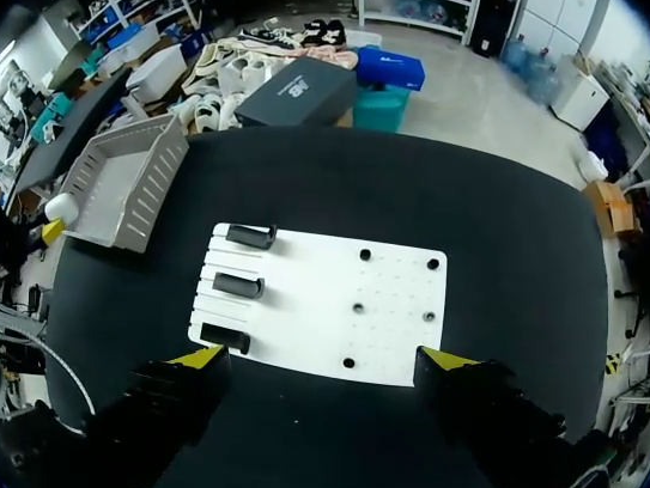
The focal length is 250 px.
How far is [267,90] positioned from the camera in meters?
0.607

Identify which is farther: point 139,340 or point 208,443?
point 139,340

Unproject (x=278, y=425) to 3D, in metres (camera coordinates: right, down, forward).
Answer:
(-0.054, 0.209, 0.233)

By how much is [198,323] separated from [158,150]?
27.0 cm

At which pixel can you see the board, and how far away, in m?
(320, 316), 0.267 m

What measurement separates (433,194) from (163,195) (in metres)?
0.421

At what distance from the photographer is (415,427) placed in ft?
0.715

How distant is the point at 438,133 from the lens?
52.18 inches

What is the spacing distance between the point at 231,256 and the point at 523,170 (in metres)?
0.485

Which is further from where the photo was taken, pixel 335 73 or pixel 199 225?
pixel 335 73

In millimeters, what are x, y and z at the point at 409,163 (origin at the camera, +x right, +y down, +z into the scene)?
(123, -119, 340)

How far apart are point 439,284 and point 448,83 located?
2.016m

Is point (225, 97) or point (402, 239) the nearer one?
point (402, 239)

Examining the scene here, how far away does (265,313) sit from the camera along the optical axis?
27.3 cm

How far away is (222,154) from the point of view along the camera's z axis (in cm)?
37.9

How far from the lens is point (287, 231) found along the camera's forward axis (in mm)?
306

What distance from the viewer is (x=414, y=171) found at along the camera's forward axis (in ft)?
1.097

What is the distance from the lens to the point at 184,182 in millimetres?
369
